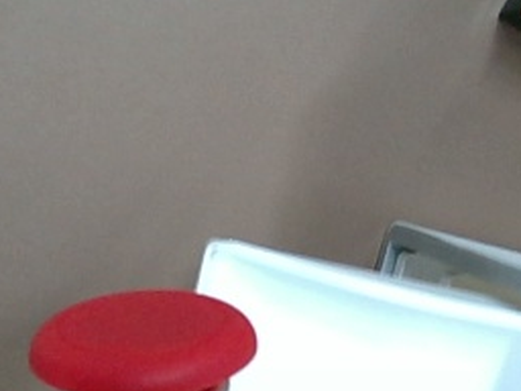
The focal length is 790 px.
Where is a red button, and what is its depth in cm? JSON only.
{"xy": [137, 353], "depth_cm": 13.1}
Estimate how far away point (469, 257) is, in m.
0.390
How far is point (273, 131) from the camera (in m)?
0.476
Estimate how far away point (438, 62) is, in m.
0.476
